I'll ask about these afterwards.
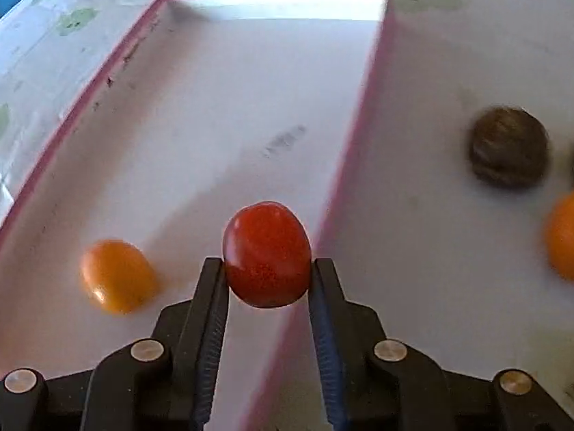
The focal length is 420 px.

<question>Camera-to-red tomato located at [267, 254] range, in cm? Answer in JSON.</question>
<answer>{"result_cm": 11.3}</answer>
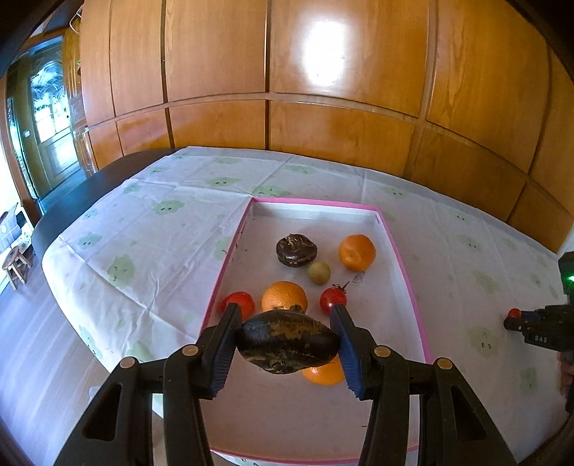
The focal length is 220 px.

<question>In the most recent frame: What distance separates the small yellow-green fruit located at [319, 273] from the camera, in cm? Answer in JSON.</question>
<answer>{"result_cm": 22.2}</answer>
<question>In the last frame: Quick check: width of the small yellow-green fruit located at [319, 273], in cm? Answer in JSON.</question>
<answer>{"result_cm": 2.4}</answer>
